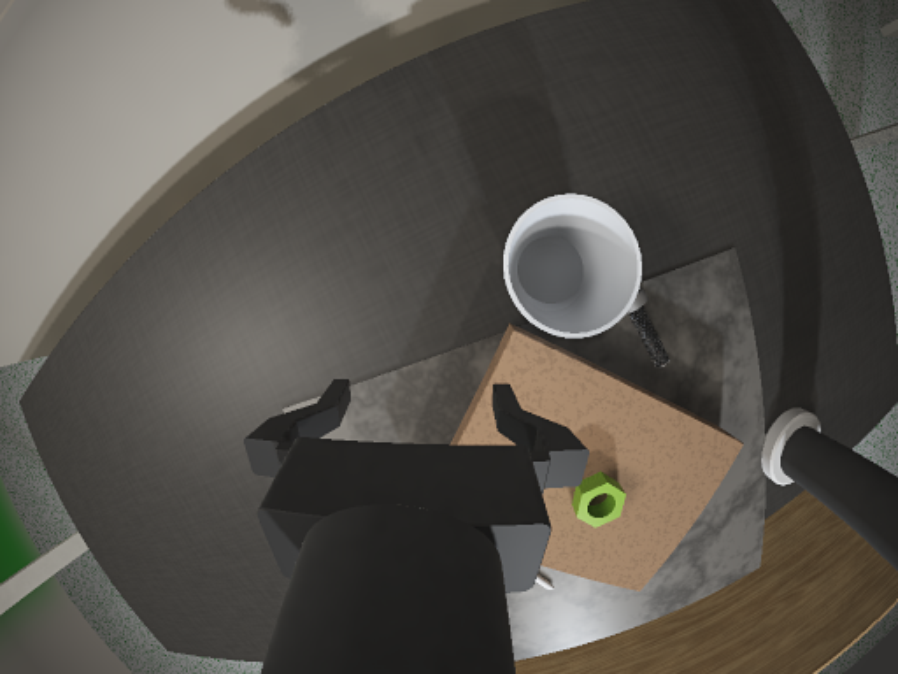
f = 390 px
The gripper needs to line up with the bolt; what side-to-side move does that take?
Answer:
That's 18.2 cm to the right.
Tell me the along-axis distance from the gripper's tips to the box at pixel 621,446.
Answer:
Roughly 7.4 cm.
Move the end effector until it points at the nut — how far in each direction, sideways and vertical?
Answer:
Translate 14.7 cm to the right and 14.6 cm down.
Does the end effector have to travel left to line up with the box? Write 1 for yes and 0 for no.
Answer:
0
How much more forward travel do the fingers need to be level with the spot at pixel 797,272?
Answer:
About 13.4 cm, forward only.
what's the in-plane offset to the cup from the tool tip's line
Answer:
11.9 cm to the right and 3.6 cm up, roughly.
